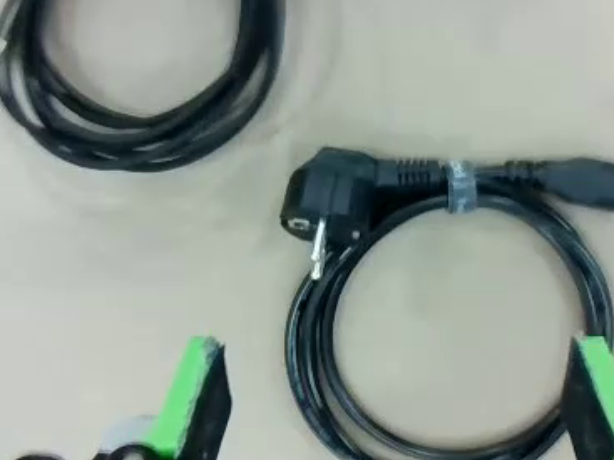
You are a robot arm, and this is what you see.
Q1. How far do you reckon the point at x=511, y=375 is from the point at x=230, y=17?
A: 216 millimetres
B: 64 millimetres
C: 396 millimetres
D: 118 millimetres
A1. A

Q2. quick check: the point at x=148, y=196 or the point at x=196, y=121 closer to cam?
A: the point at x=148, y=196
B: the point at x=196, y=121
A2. B

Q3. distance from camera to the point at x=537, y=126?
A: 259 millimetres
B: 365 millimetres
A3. A

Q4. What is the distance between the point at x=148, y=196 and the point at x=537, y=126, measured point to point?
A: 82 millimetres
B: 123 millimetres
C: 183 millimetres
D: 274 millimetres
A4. C

